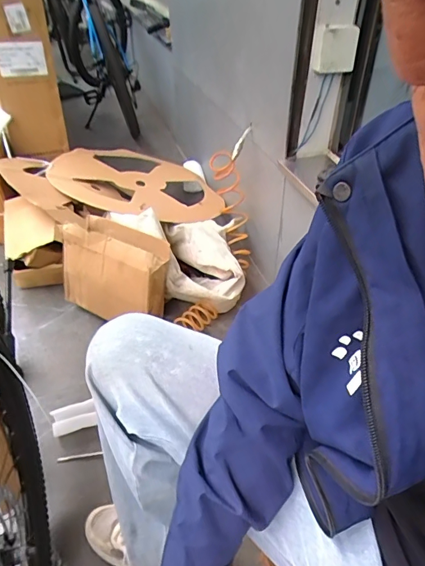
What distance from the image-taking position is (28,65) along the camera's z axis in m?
1.323

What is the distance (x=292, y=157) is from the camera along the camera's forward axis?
1.042m

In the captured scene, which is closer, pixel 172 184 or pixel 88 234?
pixel 88 234

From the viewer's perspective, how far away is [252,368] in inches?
15.71

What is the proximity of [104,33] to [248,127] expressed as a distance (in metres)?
1.173

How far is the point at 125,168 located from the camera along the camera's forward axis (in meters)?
1.537

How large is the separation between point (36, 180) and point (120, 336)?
3.310ft

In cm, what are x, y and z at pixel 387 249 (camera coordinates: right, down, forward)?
(9.5, -1.8, 23.4)

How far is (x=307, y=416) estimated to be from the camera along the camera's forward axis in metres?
0.362

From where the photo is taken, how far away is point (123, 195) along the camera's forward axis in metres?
1.460

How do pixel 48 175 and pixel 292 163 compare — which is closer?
pixel 292 163

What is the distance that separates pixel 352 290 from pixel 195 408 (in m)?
0.286

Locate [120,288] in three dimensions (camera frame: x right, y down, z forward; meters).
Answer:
(-0.242, 0.015, 1.143)

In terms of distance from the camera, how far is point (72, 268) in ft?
3.852

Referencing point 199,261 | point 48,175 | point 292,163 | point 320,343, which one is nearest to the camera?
point 320,343

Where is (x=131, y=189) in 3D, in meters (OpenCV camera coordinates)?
(-0.277, -0.320, 1.489)

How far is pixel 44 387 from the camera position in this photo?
1.053 metres

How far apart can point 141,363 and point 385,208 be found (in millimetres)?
346

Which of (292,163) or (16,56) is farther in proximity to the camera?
(16,56)

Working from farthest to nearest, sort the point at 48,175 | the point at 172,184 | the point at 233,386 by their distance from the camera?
1. the point at 172,184
2. the point at 48,175
3. the point at 233,386

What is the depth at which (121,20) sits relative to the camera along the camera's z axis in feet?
6.450

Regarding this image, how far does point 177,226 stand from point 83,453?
68.8cm

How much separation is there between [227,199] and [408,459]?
1.320 metres
